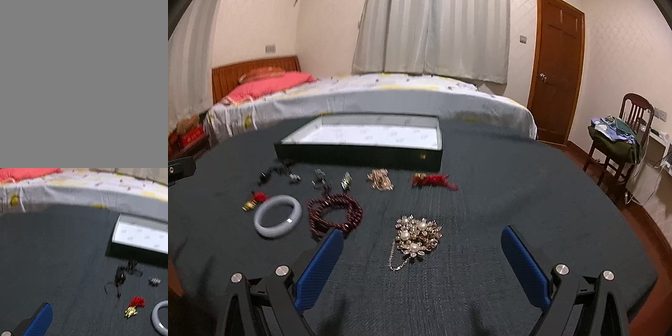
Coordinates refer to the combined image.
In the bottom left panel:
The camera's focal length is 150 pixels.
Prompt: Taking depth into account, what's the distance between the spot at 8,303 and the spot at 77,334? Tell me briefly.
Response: About 12.7 centimeters apart.

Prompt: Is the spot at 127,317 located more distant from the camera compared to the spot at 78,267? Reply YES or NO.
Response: NO

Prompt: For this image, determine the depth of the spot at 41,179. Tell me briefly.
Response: 103.8 centimeters, roughly.

